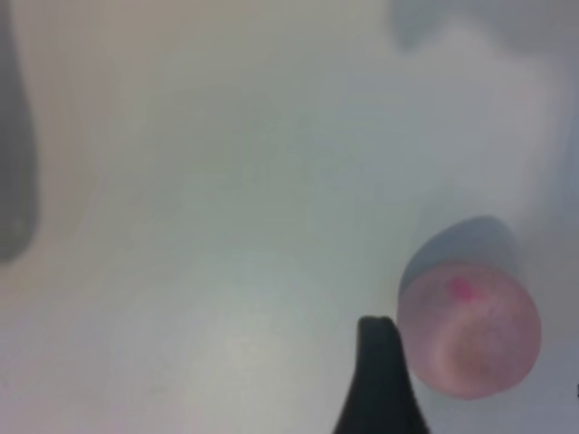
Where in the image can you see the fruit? (470, 327)
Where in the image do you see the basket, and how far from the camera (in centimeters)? not found
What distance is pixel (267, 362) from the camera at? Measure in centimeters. 27.8 centimeters
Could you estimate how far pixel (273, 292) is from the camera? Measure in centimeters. 27.2 centimeters
